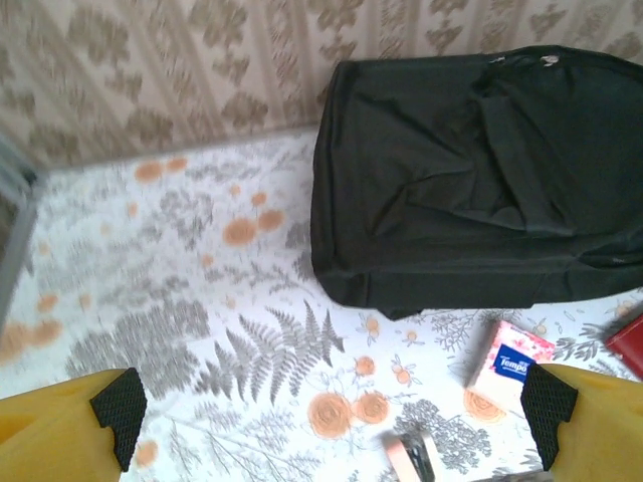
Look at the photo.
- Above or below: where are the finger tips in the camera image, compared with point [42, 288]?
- Below.
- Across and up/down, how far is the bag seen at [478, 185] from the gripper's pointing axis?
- Right: 14.5 cm, then down: 4.3 cm.
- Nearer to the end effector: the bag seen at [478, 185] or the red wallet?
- The bag.
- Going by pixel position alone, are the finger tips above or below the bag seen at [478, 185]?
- Below.
